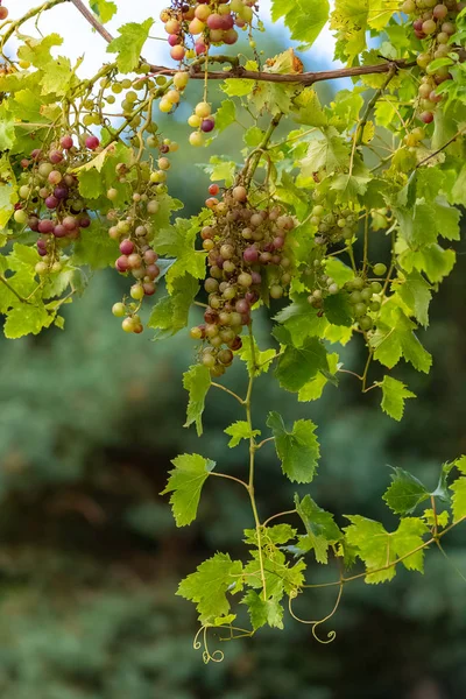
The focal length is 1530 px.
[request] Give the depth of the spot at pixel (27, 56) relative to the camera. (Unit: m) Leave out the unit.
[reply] 1.6
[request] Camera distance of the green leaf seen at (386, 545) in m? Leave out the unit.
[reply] 1.7
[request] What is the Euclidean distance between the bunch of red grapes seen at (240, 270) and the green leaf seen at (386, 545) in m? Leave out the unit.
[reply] 0.4
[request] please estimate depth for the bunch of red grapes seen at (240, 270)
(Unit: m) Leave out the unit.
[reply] 1.5
